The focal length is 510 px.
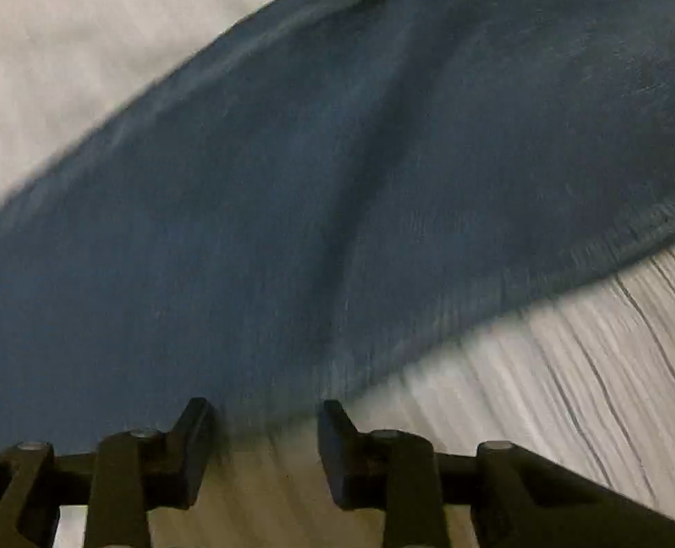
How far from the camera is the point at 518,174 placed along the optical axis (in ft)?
0.526

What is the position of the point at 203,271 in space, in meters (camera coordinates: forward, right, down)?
(0.160, -0.043, -0.001)

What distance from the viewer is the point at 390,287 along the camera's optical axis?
15.6cm

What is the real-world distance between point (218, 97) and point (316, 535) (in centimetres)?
15.1

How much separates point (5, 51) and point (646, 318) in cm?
28.9

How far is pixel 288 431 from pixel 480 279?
7.4 centimetres

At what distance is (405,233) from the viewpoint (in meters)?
0.159

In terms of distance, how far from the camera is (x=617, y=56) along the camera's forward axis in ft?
0.555

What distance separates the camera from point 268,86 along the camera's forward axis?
0.172 metres

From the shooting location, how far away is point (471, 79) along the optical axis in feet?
0.554

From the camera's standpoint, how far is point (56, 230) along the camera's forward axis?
169 millimetres

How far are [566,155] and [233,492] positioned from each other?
15.6 cm

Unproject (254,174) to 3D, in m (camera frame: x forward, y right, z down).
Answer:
(0.165, -0.027, -0.033)

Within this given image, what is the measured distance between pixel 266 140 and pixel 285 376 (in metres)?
0.078

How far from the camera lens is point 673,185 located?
0.516 ft

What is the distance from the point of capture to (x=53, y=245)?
0.551 feet

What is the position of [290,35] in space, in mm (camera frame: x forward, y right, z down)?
(174, -15, -88)

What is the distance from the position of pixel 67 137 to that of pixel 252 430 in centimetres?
13.2
